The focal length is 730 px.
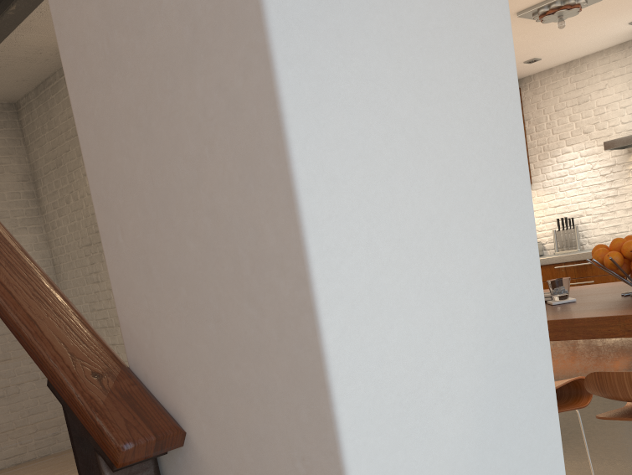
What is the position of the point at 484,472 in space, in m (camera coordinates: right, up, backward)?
(0.22, -0.31, -0.93)

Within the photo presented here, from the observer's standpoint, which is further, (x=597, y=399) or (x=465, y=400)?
(x=597, y=399)

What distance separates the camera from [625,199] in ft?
24.8

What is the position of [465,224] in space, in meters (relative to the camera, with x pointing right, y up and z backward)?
(0.19, 0.02, -0.96)

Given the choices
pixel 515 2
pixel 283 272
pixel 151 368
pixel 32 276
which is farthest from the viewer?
pixel 515 2

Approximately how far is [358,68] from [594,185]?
7491mm

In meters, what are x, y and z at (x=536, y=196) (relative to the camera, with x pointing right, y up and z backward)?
(2.42, 0.44, -8.28)

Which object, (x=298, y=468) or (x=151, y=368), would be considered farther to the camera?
(x=151, y=368)

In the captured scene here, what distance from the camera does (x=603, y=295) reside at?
9.64 feet

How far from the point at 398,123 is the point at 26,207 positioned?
20.4 ft

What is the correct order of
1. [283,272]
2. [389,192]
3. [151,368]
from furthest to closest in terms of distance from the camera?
[151,368] > [389,192] > [283,272]

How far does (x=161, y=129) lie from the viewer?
945mm

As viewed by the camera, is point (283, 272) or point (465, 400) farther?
point (465, 400)

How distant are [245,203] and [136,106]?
0.24 metres

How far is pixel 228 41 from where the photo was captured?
0.83 metres

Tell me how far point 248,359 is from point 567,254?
7128 millimetres

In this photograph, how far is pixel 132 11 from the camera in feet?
3.14

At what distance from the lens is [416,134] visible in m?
0.92

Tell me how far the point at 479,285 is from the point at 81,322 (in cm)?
61

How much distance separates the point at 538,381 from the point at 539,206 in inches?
297

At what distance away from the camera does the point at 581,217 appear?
791cm

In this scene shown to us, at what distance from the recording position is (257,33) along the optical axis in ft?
2.61

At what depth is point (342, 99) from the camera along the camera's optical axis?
0.84 m
